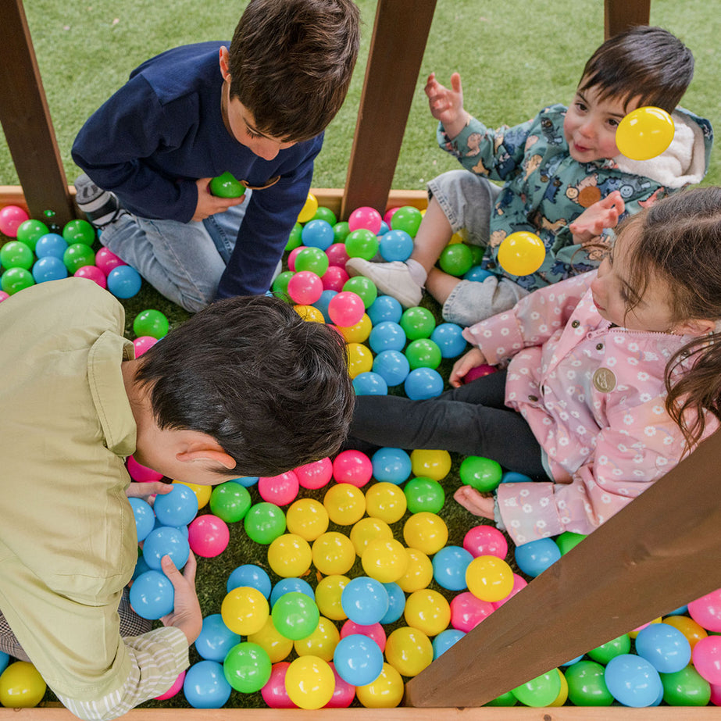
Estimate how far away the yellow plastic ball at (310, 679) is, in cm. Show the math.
Endpoints: (310, 655), (310, 709)
Actual span ≈ 8.5 cm
Span in pixels = 709 − 655 = 54 px
Focal length ≈ 680 px
Depth = focal length × actual span / span in pixels = 680 × 8.5 / 54 = 107.0 cm
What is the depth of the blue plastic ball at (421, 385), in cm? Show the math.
Endpoints: (404, 383), (443, 383)
Actual span ≈ 8.5 cm
Span in pixels = 443 − 404 = 39 px
Depth = focal length × actual span / span in pixels = 680 × 8.5 / 39 = 148.2 cm
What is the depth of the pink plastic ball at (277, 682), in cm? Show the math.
Endpoints: (278, 662), (278, 708)
Actual span ≈ 7.6 cm
Span in pixels = 708 − 662 = 46 px
Depth = focal length × actual span / span in pixels = 680 × 7.6 / 46 = 112.3 cm
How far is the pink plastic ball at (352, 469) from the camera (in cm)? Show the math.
Endpoints: (332, 469), (372, 469)
Actual span ≈ 8.0 cm
Span in pixels = 372 − 332 = 40 px
Depth = focal length × actual span / span in pixels = 680 × 8.0 / 40 = 136.0 cm
